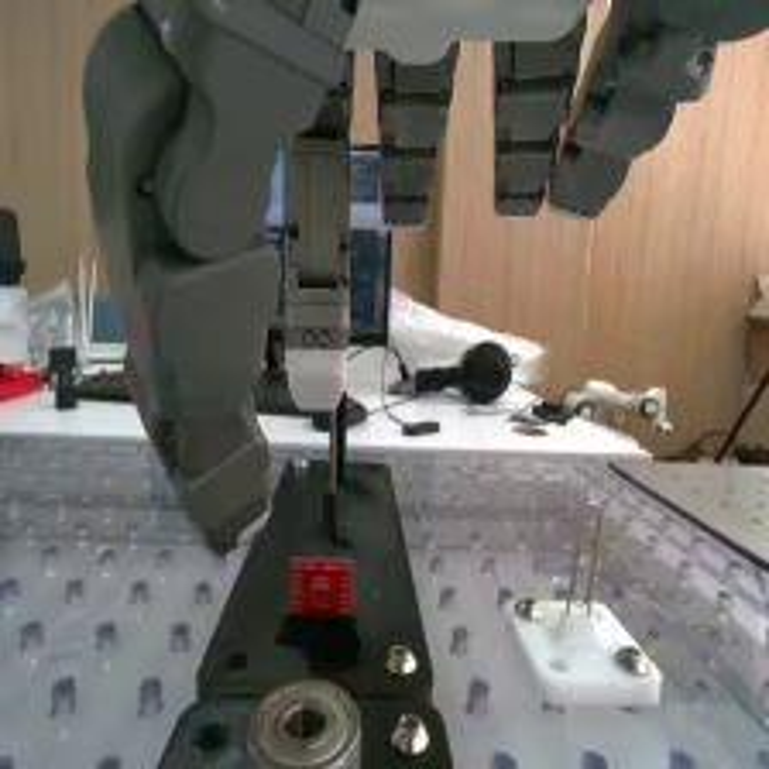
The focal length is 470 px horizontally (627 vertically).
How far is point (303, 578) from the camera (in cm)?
14.9
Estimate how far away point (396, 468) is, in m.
0.34
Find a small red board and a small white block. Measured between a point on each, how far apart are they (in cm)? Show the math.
Small red board: at (317, 585), depth ≈ 15.0 cm
Small white block: at (571, 657), depth ≈ 15.2 cm
Difference across the image ≈ 8.4 cm
Depth difference = 15.2 − 15.0 = 0.2 cm
Straight-line distance = √(difference across the image² + depth difference²) = √(8.4² + 0.2²) = 8.4 cm
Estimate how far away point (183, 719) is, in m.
0.12
